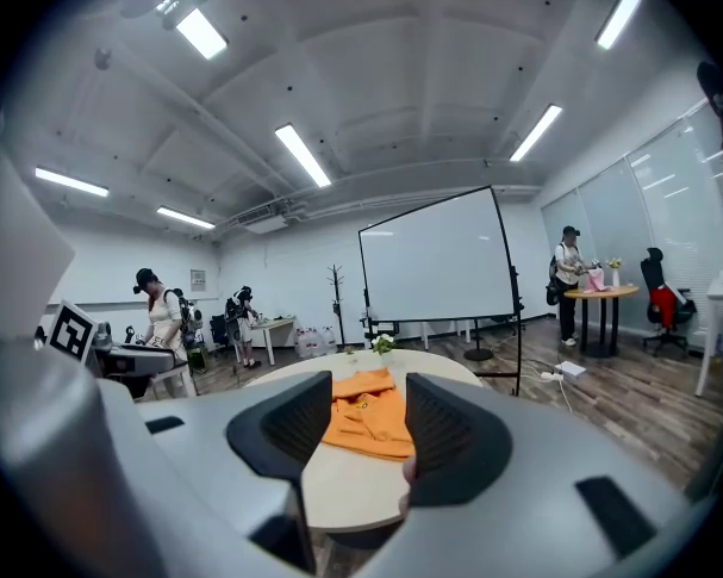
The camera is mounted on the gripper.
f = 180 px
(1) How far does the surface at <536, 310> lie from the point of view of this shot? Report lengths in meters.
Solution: I'd estimate 2.85 m.
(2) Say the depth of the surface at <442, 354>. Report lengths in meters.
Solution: Roughly 2.53 m from the viewpoint.
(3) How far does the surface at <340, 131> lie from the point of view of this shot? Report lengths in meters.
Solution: I'd say 2.33 m.
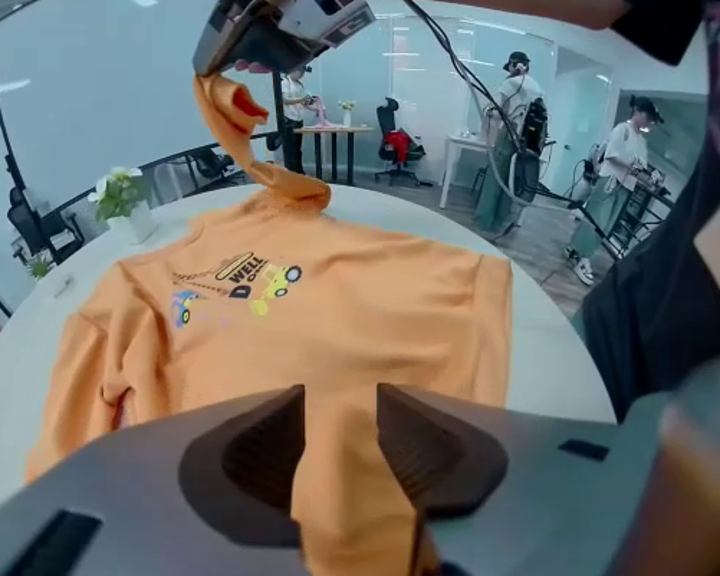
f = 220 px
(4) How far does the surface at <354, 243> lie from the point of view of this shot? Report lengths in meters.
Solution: I'd estimate 0.27 m.
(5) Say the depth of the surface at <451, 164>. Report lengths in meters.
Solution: Roughly 1.99 m from the viewpoint.
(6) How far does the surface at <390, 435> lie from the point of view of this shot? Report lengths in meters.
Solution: I'd say 0.09 m.
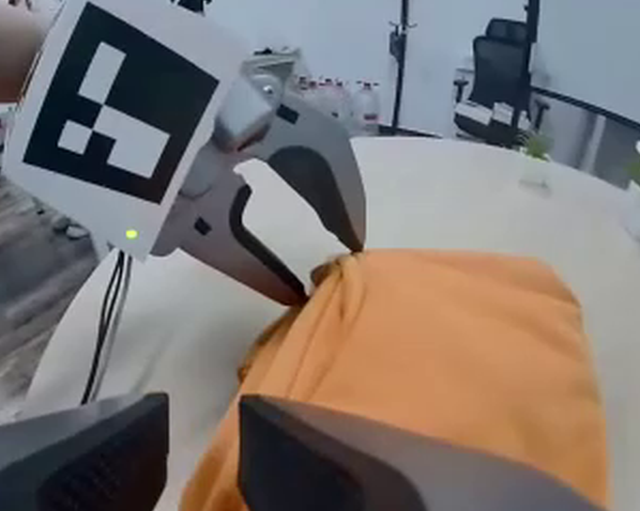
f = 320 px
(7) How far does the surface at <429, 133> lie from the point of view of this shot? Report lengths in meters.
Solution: I'd estimate 2.96 m.
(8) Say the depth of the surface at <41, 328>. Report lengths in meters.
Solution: Roughly 0.98 m from the viewpoint.
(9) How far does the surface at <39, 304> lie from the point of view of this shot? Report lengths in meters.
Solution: I'd say 1.08 m.
